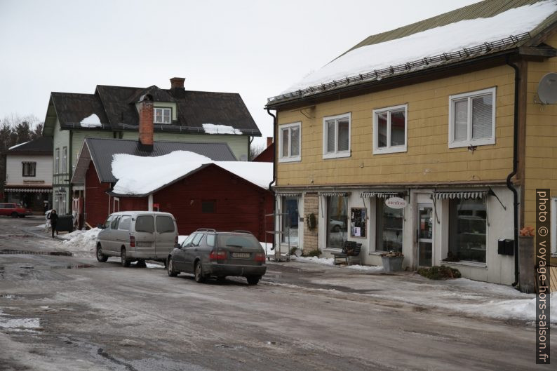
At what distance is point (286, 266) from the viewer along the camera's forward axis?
27.0 meters

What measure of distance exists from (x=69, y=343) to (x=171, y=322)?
241 cm

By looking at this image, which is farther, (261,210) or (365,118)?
(261,210)

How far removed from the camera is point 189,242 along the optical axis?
71.8 feet

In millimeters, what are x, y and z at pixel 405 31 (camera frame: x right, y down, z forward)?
(5091, -6206, 30672)

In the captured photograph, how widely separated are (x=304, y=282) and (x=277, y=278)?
64.7 inches

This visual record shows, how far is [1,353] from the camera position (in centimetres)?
977

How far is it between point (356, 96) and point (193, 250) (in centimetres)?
889

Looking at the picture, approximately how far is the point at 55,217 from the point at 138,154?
279 inches

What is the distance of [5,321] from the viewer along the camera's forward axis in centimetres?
1266

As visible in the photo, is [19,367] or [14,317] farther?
[14,317]

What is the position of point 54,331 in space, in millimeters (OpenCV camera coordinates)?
(-3452, 2248, 11750)

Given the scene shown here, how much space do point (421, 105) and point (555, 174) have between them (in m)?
5.05

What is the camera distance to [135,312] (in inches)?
549

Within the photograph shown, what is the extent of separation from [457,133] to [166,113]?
4561 cm

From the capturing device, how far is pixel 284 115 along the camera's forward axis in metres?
31.4

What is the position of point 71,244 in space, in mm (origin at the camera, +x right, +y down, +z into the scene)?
(-10690, 3049, 39469)

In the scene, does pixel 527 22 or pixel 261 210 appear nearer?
pixel 527 22

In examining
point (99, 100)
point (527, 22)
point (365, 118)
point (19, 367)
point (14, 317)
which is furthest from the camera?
point (99, 100)

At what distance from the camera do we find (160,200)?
40.3m

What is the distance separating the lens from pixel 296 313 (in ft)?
47.0

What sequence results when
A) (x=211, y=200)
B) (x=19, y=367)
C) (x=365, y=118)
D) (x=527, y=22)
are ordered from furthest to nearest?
(x=211, y=200) → (x=365, y=118) → (x=527, y=22) → (x=19, y=367)

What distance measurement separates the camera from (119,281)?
66.5ft
